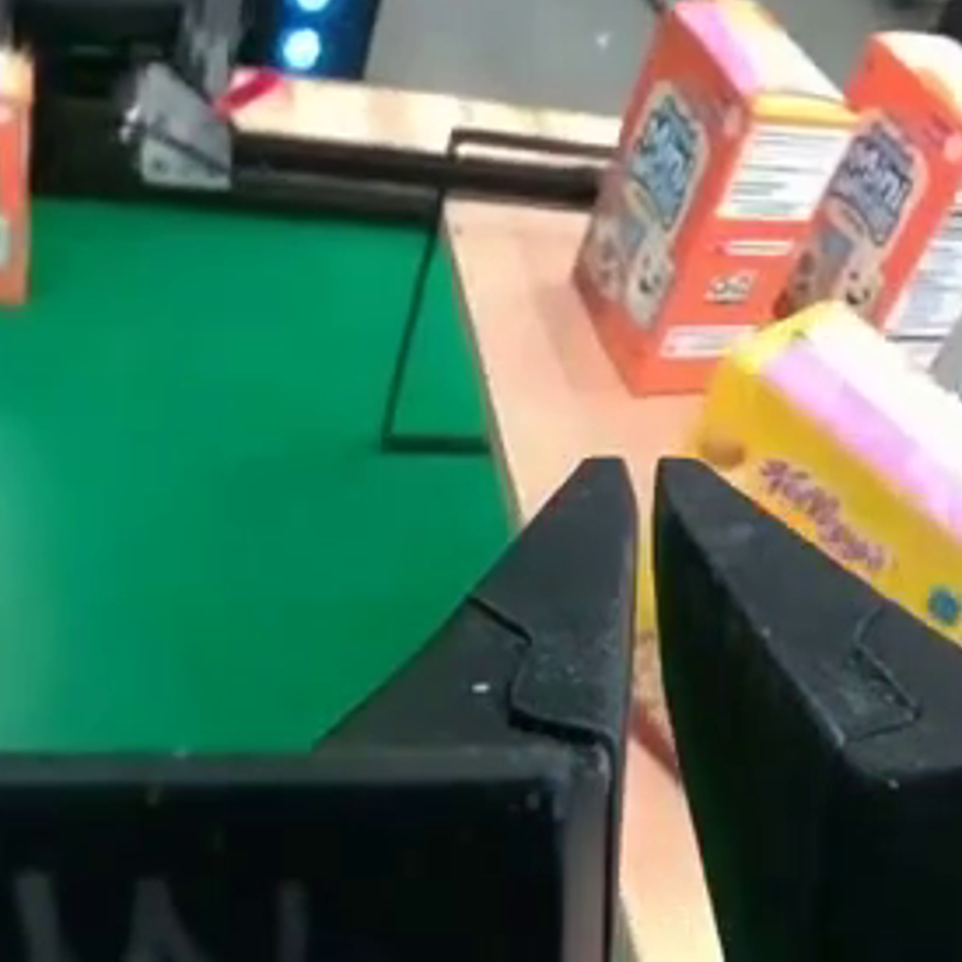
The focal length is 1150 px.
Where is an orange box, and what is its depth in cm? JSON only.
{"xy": [739, 117], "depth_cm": 35.1}
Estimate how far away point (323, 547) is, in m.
0.51
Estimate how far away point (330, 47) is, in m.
2.12
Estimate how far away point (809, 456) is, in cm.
24.5
